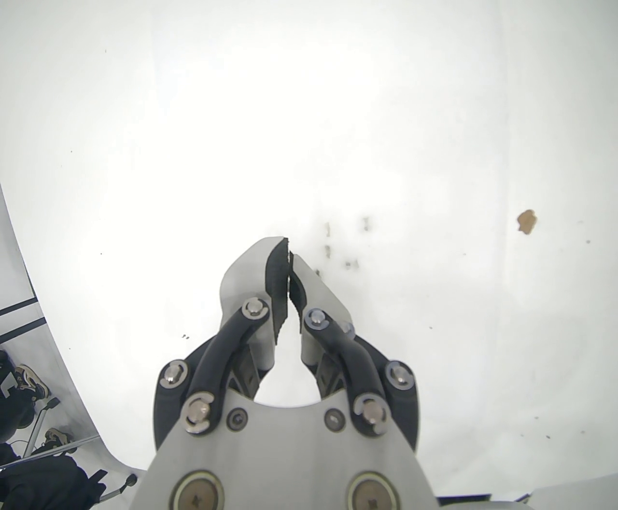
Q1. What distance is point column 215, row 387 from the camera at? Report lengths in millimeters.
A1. 65mm

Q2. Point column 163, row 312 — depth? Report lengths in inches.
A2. 7.3in

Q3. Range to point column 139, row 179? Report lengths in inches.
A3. 6.3in

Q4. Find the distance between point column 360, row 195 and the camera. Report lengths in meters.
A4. 0.139m

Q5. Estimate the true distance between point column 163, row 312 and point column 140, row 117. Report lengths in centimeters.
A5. 14.4cm

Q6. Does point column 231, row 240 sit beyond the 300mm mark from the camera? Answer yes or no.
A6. No

